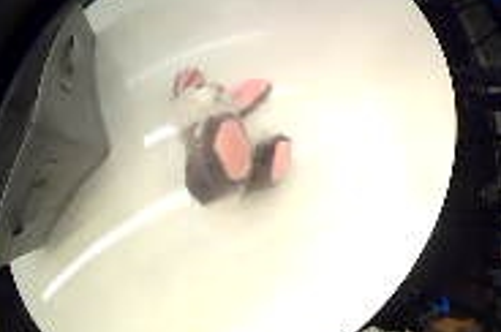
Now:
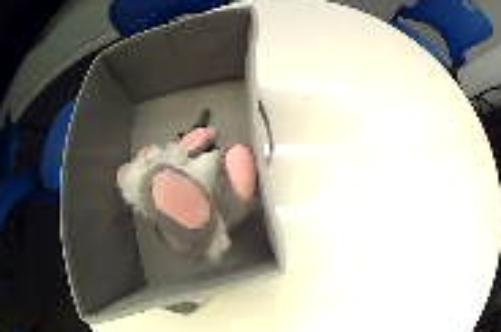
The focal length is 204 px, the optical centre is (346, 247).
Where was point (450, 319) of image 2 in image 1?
[399, 179]
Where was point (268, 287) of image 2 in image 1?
[107, 193]
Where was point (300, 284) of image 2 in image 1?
[135, 174]
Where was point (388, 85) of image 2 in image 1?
out of view
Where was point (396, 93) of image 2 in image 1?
out of view
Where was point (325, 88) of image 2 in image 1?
out of view
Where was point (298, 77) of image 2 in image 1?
out of view
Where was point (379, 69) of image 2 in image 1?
out of view
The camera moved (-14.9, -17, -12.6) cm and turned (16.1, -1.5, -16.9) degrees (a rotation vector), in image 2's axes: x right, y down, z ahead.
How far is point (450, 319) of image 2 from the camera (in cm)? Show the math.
Same point in image 1: (399, 179)
Lens distortion: too large to triangulate
Estimated depth ≈ 46.1 cm
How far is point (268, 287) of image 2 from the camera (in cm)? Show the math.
Same point in image 1: (107, 193)
Lens distortion: too large to triangulate
Estimated depth ≈ 30.6 cm
